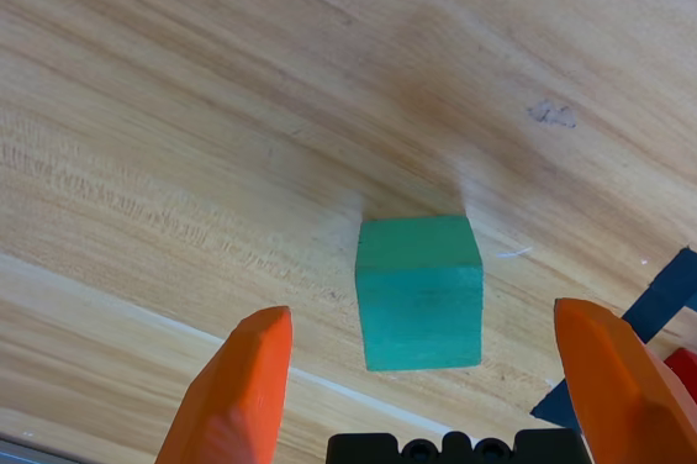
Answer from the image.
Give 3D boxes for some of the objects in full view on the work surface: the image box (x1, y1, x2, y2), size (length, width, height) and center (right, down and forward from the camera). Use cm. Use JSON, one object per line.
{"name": "green cube", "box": [355, 216, 484, 371], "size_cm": [4.0, 3.9, 4.1], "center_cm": [2.5, 2.0, 17.3]}

